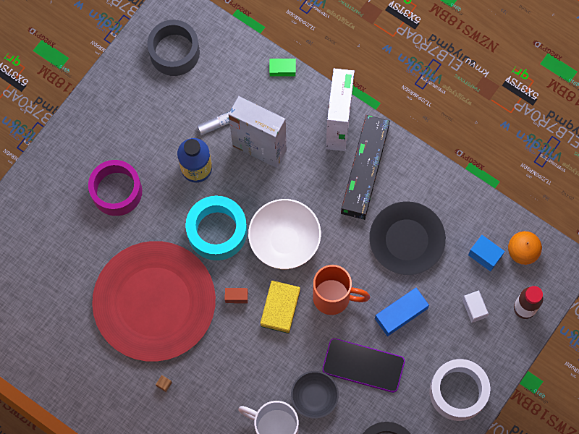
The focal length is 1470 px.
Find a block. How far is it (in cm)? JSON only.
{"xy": [485, 252], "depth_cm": 272.0}
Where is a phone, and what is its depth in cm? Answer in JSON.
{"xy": [363, 365], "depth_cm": 269.7}
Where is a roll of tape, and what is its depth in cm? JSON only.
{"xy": [107, 171], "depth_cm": 279.0}
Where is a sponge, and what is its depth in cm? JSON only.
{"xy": [280, 307], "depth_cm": 271.0}
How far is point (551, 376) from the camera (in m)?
3.306
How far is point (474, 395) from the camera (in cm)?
268.9
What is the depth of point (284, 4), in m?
3.562
